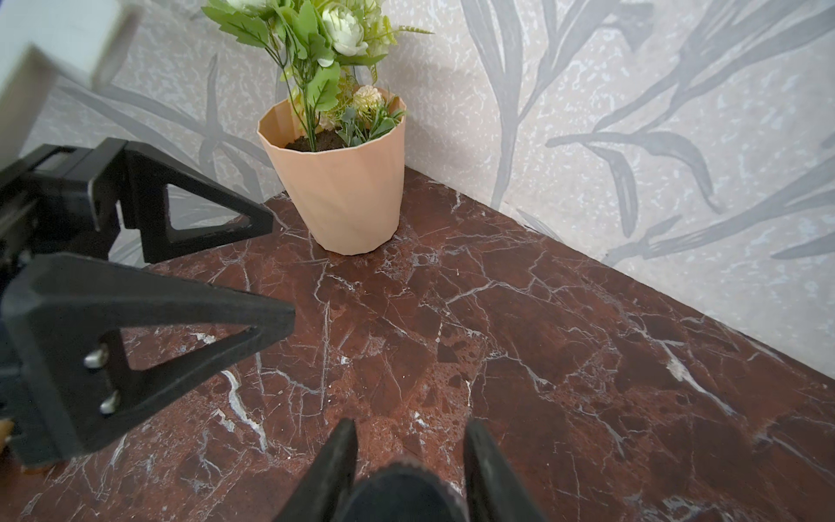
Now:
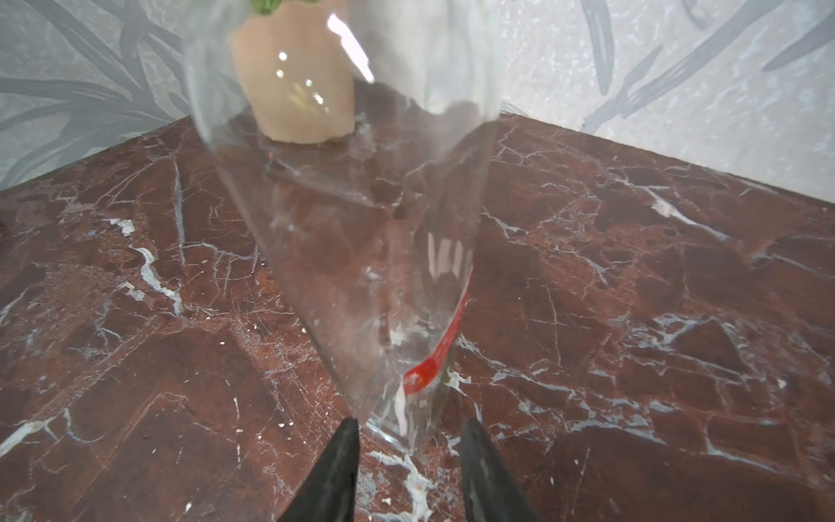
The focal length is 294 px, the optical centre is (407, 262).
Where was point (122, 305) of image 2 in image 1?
[217, 435]
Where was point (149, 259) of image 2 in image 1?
[234, 384]
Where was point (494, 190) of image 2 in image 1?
[525, 332]
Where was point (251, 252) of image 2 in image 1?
[318, 386]
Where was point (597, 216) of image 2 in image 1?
[617, 373]
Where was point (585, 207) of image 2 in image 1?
[606, 361]
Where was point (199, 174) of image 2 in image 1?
[267, 286]
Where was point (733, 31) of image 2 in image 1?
[745, 223]
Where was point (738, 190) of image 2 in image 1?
[746, 354]
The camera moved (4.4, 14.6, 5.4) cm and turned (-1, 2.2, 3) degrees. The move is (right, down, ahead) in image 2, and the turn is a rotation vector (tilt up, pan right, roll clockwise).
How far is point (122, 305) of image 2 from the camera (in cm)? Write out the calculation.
Same point in image 1: (217, 435)
Lens distortion: small, but non-square pixels can throw off triangulation
Depth by eye ≈ 26.1 cm
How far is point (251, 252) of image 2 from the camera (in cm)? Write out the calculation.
Same point in image 1: (318, 386)
Lens distortion: small, but non-square pixels can throw off triangulation
Depth by eye ≈ 29.3 cm
